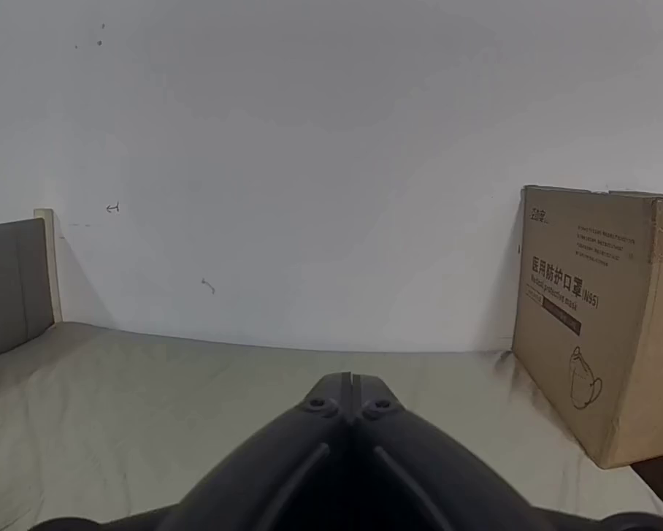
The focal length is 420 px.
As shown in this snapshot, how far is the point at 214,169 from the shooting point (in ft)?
3.808

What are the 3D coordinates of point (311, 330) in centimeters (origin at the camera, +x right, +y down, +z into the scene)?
(-6.0, 19.5, 123.6)

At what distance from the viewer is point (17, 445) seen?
60.4cm

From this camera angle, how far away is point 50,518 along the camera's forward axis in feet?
1.531

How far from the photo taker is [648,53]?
96.2 cm

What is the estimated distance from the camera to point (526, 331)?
1.083 meters

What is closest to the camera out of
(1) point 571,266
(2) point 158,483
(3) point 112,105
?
(2) point 158,483

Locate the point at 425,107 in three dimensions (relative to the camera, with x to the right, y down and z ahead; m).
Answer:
(0.262, -0.436, 1.080)

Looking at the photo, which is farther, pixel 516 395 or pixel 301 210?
pixel 301 210

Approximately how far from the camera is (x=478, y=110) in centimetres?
106.9

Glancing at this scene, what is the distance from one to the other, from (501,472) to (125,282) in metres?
1.175

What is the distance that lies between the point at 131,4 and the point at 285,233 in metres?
0.912

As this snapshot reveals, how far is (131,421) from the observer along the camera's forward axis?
2.534 ft

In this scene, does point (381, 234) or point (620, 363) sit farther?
point (381, 234)

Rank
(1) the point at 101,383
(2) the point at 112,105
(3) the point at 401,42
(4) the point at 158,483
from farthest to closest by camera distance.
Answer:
(2) the point at 112,105
(3) the point at 401,42
(1) the point at 101,383
(4) the point at 158,483

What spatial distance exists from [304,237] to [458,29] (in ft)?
2.464

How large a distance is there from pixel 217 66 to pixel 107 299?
2.739 feet

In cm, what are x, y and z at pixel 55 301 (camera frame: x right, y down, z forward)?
(-96.4, 15.6, 126.4)

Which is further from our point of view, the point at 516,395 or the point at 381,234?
the point at 381,234

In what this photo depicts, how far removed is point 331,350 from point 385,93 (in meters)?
0.764

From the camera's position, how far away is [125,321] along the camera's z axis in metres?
1.283

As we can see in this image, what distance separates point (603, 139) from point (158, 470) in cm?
140.3

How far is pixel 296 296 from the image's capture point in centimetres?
121.9
